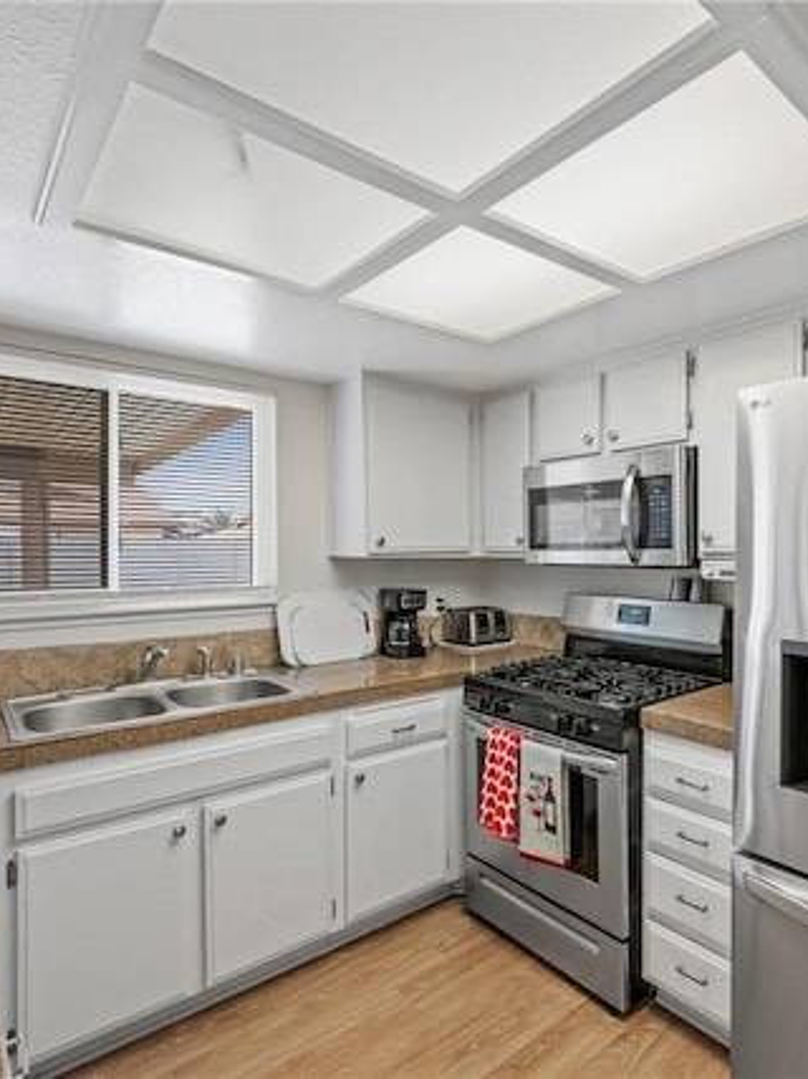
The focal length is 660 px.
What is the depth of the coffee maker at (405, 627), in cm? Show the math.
Opposite edges: (402, 587), (402, 658)
Actual span ≈ 32.9 cm
Span in pixels = 658 − 587 = 71 px
Depth = focal length × actual span ÷ span in pixels = 660 × 32.9 ÷ 71 = 305.8 cm
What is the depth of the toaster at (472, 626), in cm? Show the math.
Opposite edges: (441, 627), (510, 625)
Actual span ≈ 33.9 cm
Span in pixels = √((510 − 441)² + (627 − 625)²) = 69 px
Depth = focal length × actual span ÷ span in pixels = 660 × 33.9 ÷ 69 = 324.3 cm
